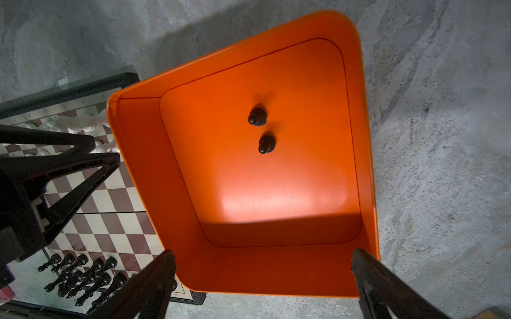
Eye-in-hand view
Is the fingertip distance to the orange tray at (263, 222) shorter than 20 cm? Return a boolean.
true
move needed by the fingertips to reach the black pawn at (68, 260), gripper frame
Give it in cm.
left by 30.6 cm, down by 17.7 cm, forward by 12.7 cm
Which side would I find the square brown-and-cream chessboard at (109, 229) on relative to my fingers, left or right?
left
The square brown-and-cream chessboard at (109, 229) — how far ahead of the fingertips along the approach axis (cm)?
12.1 cm
